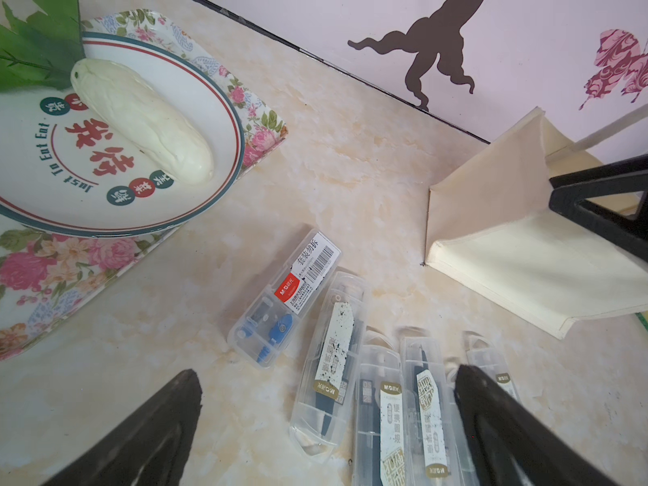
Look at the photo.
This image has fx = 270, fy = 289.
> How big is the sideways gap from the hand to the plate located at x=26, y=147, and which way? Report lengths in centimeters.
22.4 centimeters left.
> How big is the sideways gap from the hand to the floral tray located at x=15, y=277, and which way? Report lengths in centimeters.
20.3 centimeters left.
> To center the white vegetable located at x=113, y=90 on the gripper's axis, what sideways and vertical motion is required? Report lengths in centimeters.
16.0 centimeters left, 8.6 centimeters up.
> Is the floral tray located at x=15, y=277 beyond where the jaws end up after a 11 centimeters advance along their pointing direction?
No.
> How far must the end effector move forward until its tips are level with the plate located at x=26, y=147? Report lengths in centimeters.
14.7 centimeters.
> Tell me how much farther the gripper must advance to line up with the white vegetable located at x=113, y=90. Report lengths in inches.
6.5 inches.
